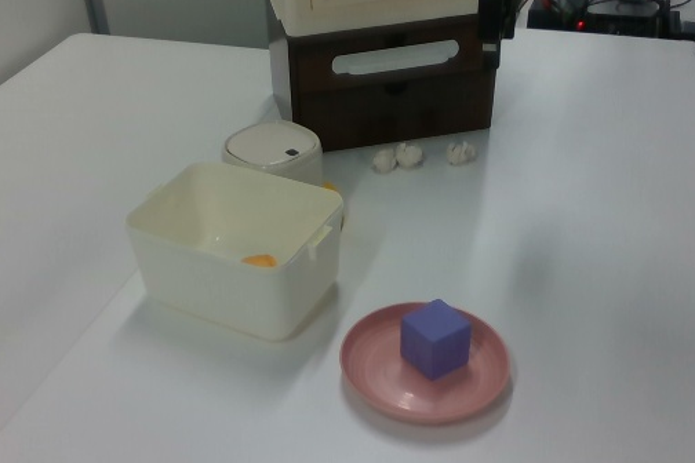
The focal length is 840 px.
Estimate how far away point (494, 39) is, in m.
1.004
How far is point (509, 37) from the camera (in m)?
1.118
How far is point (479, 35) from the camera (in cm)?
100.8
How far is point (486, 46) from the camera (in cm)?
103.2
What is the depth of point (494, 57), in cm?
103.6
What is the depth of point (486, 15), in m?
0.994
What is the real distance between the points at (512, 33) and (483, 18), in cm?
13.3
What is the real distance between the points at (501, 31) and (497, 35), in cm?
2.2
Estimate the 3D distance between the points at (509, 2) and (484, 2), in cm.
4.7
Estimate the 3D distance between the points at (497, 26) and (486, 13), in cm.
2.1
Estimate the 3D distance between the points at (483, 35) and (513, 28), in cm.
12.2
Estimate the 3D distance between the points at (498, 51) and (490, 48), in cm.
1.2
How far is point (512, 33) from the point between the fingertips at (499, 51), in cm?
4.4
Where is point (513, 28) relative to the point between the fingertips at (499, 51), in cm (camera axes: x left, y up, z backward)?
-2.3, 3.5, -1.9
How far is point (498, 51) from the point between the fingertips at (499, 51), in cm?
5.5
